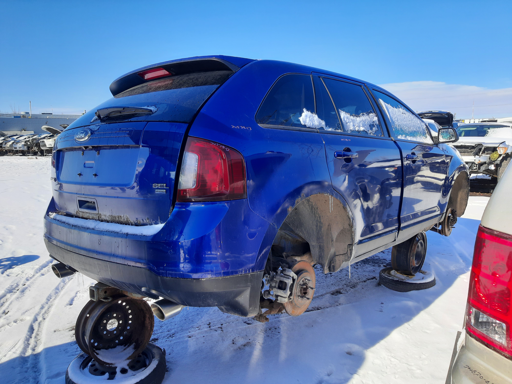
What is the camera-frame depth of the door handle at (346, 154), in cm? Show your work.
Edge pixels: (334, 154), (358, 155)
Physical size parallel to the image plane ≈ 14.0 cm
Size in pixels = √((358 - 334)² + (155 - 154)²) = 24 px
Focal length ≈ 380 px
Depth = focal length × physical size / size in pixels = 380 × 14.0 / 24 = 221.7 cm
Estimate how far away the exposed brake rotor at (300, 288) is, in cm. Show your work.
Edge pixels: (306, 261), (294, 316)
Physical size parallel to the image plane ≈ 32.1 cm
Size in pixels = √((306 - 294)² + (316 - 261)²) = 56 px
Depth = focal length × physical size / size in pixels = 380 × 32.1 / 56 = 217.8 cm
